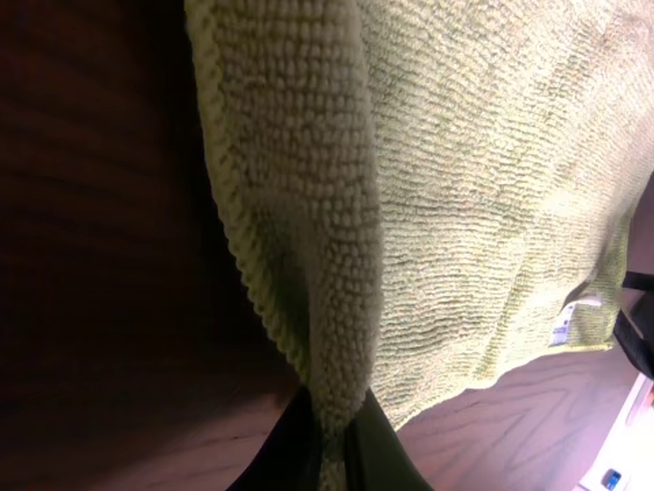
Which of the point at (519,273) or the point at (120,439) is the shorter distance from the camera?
point at (120,439)

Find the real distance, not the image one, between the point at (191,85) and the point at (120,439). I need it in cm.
6

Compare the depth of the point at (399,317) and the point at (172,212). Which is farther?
point at (399,317)

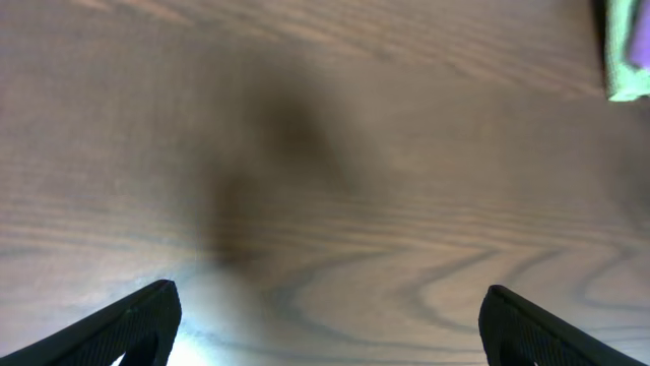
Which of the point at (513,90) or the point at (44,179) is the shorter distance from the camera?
point at (44,179)

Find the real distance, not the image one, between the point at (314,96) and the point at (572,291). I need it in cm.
33

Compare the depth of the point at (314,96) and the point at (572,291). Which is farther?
point at (572,291)

